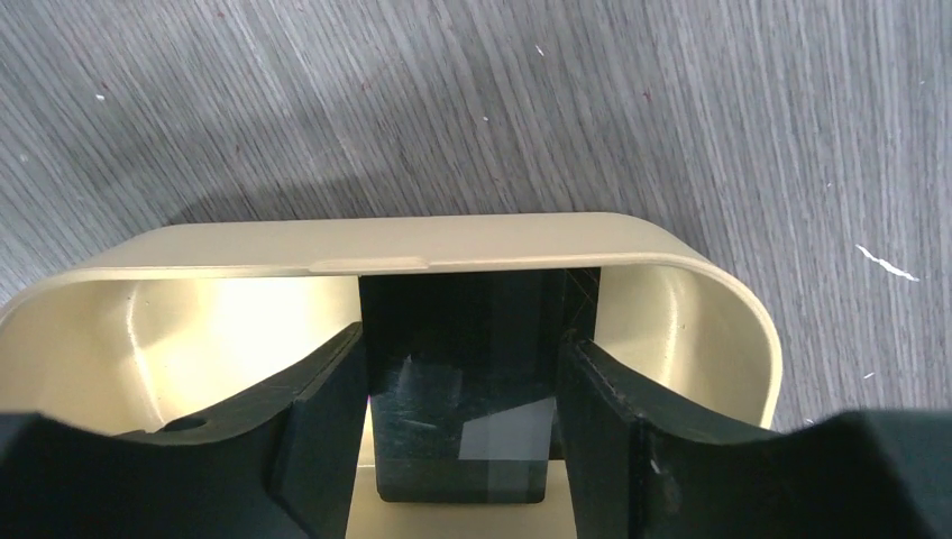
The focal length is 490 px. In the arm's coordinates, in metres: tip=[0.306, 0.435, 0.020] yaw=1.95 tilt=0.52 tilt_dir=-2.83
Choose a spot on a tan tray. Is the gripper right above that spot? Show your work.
Tan tray: pixel (140, 336)
Going straight down, the gripper lands at: (460, 334)
Gap right in the picture ≈ -0.103 m
Gap up in the picture ≈ -0.004 m
Picture right, in the arm's axes = (cos(yaw), sin(yaw)) = (cos(1.95), sin(1.95)) = (-0.370, 0.929)
Picture up, in the arm's axes = (-sin(yaw), cos(yaw)) = (-0.929, -0.370)
Move = gap right × picture right + gap up × picture up = -0.103 × (-0.370, 0.929) + (-0.004) × (-0.929, -0.370) = (0.042, -0.094) m
New position = tip + move = (0.306, 0.435) + (0.042, -0.094) = (0.348, 0.341) m
Distance to move = √(0.042² + (-0.094)²) = 0.103 m
Lined up (within 0.02 m)? 0.103 ≥ 0.02, so no
